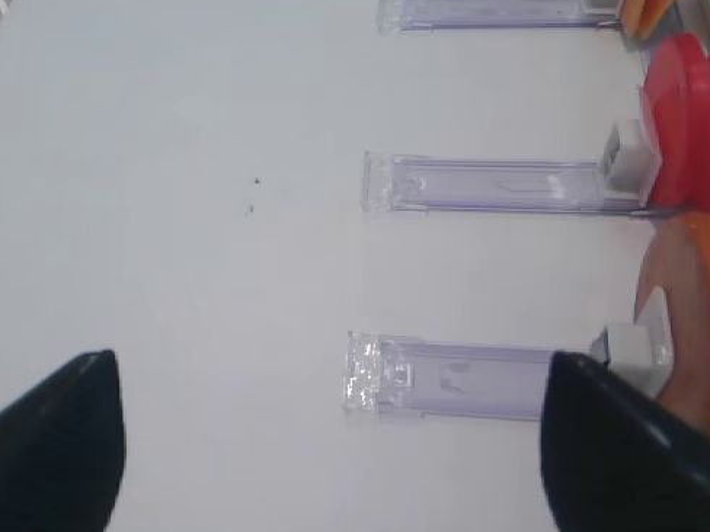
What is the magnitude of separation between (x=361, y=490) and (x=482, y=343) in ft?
0.29

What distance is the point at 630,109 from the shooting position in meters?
0.41

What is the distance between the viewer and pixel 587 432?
0.367 feet

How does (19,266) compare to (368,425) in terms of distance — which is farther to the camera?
(19,266)

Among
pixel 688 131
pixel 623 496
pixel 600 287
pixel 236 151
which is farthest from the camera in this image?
pixel 236 151

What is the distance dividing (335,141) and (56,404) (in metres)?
0.33

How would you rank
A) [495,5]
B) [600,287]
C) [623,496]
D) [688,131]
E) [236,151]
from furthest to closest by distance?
[495,5] > [236,151] > [600,287] > [688,131] > [623,496]

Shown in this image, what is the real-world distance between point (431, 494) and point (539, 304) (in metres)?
0.10

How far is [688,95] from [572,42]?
0.470 feet

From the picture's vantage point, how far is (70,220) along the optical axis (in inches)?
15.81

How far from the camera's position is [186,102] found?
1.463ft

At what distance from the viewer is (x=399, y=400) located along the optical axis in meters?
0.33

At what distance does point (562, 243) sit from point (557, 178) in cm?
4.2

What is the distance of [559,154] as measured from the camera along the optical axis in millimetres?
399

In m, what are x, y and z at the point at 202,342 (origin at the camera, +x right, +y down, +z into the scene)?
(-0.075, 0.038, 0.354)

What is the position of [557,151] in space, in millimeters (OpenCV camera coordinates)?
(113, -64, 400)

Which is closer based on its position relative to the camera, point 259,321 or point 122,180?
point 259,321

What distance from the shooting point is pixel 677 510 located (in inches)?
3.48

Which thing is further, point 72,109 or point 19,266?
point 72,109

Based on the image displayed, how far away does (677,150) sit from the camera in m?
0.33

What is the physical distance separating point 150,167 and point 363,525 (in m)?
0.24

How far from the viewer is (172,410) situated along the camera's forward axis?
33.6 cm

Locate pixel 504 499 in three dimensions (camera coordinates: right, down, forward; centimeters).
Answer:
(6.1, 9.6, 30.6)
